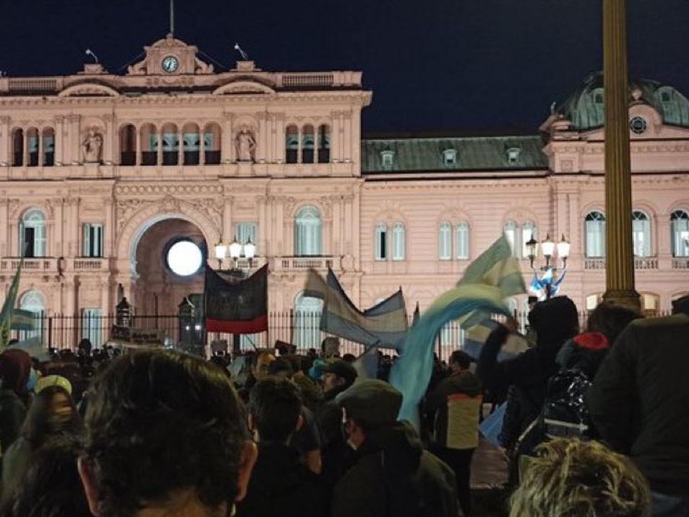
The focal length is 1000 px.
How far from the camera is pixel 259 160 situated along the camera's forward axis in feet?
160

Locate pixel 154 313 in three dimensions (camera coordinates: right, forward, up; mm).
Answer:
(-9962, 51999, -2891)

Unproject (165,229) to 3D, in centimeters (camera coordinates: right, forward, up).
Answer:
(-944, 5233, 156)

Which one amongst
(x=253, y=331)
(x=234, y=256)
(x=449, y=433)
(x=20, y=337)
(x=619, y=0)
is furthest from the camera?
(x=20, y=337)

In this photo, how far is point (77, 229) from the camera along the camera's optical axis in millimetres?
48271

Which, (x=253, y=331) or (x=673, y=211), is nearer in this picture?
(x=253, y=331)

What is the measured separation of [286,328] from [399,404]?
41.4 m

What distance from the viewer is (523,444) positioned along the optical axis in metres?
6.65

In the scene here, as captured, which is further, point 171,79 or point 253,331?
point 171,79

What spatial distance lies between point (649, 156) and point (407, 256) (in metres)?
12.8

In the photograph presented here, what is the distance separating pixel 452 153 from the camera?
172ft

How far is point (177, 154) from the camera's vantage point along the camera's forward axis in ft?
162

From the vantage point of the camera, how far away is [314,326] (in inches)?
1844

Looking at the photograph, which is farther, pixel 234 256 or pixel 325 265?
pixel 325 265

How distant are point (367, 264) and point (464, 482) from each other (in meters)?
38.4

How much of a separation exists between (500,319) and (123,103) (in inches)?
1060

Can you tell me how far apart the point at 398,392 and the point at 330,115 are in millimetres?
44249

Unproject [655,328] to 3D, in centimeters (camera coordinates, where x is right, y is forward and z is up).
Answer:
(167, 543, -37)

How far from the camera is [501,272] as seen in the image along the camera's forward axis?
32.5ft

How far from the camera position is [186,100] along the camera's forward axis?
160 ft

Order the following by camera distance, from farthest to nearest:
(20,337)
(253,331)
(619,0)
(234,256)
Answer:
(20,337) → (234,256) → (253,331) → (619,0)

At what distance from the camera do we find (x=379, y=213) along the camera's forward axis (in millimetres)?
49807

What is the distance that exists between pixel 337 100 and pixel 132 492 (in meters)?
47.5
